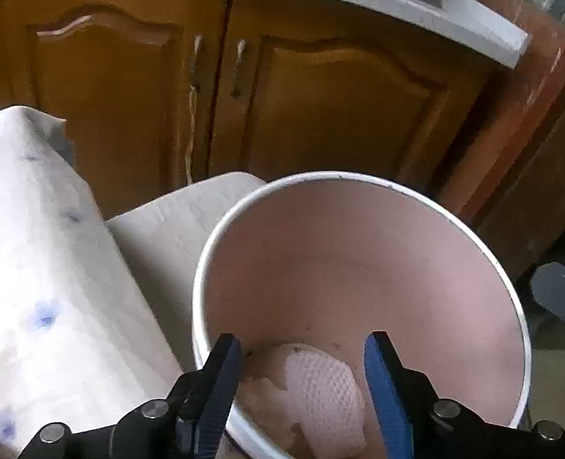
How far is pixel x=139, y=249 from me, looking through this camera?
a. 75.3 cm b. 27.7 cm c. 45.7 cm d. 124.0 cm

c. 45.7 cm

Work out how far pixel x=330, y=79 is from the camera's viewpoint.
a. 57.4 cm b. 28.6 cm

a. 57.4 cm

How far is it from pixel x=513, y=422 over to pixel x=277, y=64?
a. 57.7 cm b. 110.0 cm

a. 57.7 cm

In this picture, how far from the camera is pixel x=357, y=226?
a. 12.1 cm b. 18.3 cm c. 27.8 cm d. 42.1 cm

c. 27.8 cm

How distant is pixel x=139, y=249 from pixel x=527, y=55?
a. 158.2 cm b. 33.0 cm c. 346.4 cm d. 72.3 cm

d. 72.3 cm

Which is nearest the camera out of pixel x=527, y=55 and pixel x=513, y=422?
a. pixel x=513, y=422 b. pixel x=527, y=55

a. pixel x=513, y=422

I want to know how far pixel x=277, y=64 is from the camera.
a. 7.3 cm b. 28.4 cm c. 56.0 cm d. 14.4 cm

c. 56.0 cm

